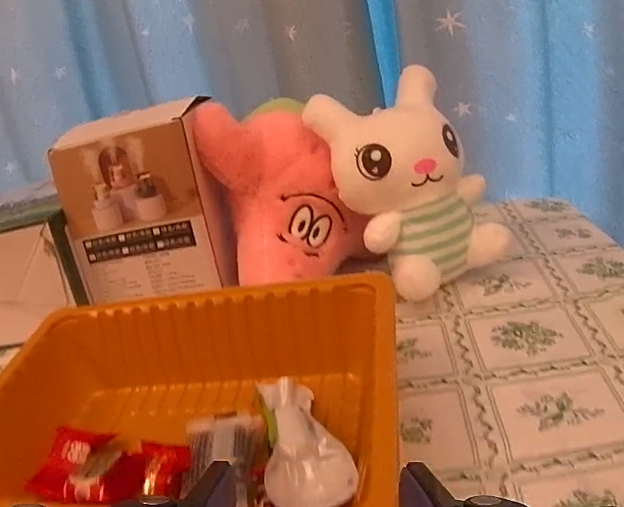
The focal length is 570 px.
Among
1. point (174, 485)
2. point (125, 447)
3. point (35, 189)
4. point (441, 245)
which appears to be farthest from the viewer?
point (35, 189)

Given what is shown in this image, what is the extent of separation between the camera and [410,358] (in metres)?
0.408

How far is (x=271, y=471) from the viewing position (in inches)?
11.39

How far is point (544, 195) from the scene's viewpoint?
2.185 feet

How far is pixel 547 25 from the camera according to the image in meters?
0.599

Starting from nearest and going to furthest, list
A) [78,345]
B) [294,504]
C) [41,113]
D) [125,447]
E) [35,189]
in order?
[294,504], [125,447], [78,345], [35,189], [41,113]

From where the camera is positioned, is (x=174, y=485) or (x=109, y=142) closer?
(x=174, y=485)

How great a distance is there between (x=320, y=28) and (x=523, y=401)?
0.459 m

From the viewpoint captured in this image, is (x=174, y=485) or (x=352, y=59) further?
(x=352, y=59)

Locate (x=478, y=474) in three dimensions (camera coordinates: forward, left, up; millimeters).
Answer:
(300, -94, -122)

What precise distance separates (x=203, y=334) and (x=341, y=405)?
0.373ft

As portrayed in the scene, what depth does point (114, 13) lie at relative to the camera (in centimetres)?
76.7

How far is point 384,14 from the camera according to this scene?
620 mm

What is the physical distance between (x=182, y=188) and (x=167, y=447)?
24.2 centimetres

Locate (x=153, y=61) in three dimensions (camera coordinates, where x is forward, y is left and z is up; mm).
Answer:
(758, 218, 273)

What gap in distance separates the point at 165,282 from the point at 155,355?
0.119 metres

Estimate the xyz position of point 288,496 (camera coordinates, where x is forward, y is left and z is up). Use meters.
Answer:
(0.277, 0.012, -0.123)

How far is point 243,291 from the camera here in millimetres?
408

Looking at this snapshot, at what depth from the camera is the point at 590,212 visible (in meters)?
0.705

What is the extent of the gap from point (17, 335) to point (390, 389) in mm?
421

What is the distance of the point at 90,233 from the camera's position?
20.19 inches

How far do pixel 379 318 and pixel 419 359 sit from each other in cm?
8.1
